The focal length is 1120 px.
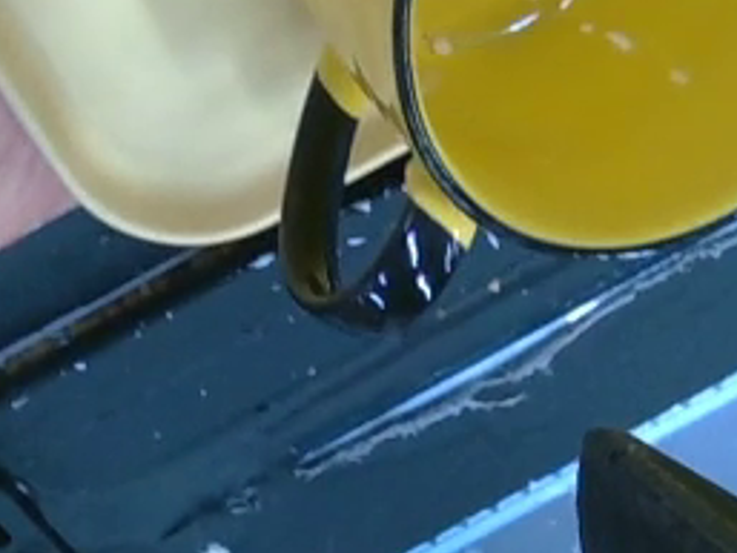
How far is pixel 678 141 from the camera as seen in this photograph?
0.664 feet

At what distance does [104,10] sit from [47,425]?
109mm

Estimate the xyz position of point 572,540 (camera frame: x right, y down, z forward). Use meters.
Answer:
(0.064, 0.084, 0.360)

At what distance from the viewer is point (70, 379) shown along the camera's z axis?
0.272 metres

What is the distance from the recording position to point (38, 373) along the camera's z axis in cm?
27.0

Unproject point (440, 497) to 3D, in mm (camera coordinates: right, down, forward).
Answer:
(21, 65, 331)

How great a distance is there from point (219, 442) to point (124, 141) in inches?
3.66

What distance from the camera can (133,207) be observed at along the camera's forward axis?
0.239 metres

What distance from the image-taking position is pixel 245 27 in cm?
23.6

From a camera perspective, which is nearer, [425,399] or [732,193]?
[732,193]

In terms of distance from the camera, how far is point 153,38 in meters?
0.230

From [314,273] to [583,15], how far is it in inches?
3.27

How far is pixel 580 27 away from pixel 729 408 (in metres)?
0.162

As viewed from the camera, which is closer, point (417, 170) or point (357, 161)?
point (417, 170)

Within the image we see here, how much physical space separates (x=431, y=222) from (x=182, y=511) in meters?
0.152

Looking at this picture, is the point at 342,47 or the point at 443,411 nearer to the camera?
the point at 342,47

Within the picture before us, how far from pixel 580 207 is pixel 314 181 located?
4.6 centimetres

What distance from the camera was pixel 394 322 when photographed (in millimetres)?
194

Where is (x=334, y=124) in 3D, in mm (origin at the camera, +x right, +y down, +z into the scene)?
(-6, -27, 199)

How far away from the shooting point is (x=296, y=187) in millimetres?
201

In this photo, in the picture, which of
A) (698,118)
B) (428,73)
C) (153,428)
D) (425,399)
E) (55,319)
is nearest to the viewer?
(698,118)

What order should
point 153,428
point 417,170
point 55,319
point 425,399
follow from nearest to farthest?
point 417,170, point 55,319, point 153,428, point 425,399

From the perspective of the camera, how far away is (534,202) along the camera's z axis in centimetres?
19.0
